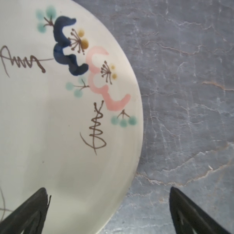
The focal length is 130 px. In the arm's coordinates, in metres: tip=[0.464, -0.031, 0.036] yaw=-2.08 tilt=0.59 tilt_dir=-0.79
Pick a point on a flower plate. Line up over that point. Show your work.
Flower plate: pixel (24, 111)
Spot straight below the gripper: (105, 186)
Error right in the picture ≈ -0.067 m
Error up in the picture ≈ 0.059 m
Picture right, in the arm's axes = (cos(yaw), sin(yaw)) = (cos(-2.08), sin(-2.08)) = (-0.487, -0.873)
Picture up, in the arm's axes = (-sin(yaw), cos(yaw)) = (0.873, -0.487)
Move = error right * picture right + error up * picture up = -0.067 * (-0.487, -0.873) + 0.059 * (0.873, -0.487) = (0.084, 0.030) m
Goal = tip + move = (0.464, -0.031) + (0.084, 0.030) = (0.548, -0.001) m
Distance to move = sqrt(0.084^2 + 0.030^2) = 0.089 m
Lined up already (within 0.02 m)? 0.089 >= 0.02, so no
